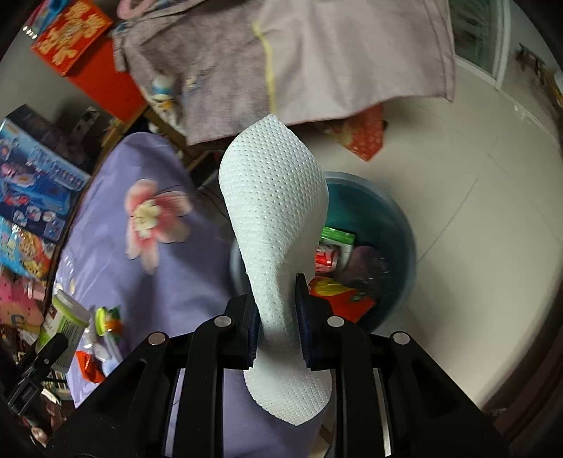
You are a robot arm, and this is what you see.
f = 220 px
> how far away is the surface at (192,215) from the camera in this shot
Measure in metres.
0.31 m
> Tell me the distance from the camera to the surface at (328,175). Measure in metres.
0.28 m
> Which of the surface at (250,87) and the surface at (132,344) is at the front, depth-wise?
The surface at (132,344)
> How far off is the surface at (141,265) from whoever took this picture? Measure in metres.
0.27 m
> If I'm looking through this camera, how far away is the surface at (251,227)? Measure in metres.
0.09 m
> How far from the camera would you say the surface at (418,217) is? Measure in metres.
0.59 m
